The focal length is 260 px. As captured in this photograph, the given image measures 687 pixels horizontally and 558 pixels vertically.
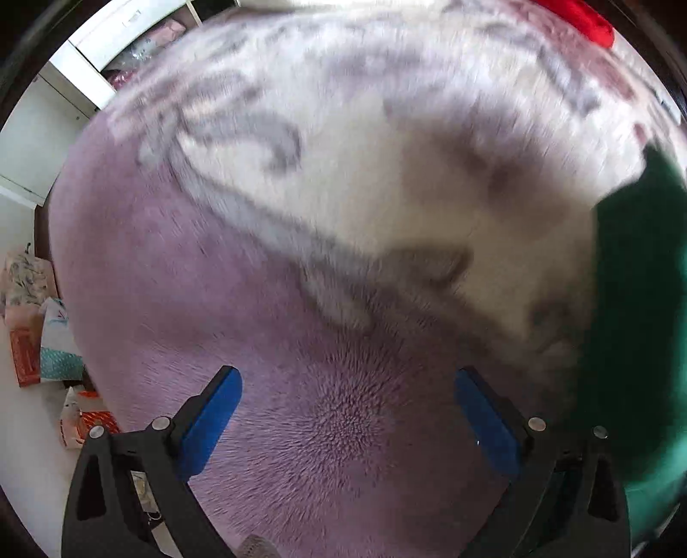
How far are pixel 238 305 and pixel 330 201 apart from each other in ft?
0.254

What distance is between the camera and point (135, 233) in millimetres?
158

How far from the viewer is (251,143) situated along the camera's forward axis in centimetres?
15.8

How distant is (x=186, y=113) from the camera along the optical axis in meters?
0.179

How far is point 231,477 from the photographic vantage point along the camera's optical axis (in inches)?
4.76

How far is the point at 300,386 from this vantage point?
0.419 ft

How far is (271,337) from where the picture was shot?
133 mm

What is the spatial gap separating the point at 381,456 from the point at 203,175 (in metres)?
0.214

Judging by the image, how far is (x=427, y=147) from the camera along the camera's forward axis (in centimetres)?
14.4

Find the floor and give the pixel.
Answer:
[27,436]

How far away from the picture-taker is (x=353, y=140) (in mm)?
149

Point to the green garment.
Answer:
[635, 300]

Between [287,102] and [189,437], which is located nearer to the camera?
[189,437]

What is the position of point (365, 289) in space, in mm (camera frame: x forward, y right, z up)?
(133, 10, 0)

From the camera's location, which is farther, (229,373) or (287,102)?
(287,102)

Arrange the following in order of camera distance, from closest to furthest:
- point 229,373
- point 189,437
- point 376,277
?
point 189,437 < point 229,373 < point 376,277

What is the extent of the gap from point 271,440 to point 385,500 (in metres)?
0.074

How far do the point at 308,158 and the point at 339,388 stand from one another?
0.445 feet

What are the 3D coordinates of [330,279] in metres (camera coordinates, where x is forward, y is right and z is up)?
(0.135, -0.007, 0.006)
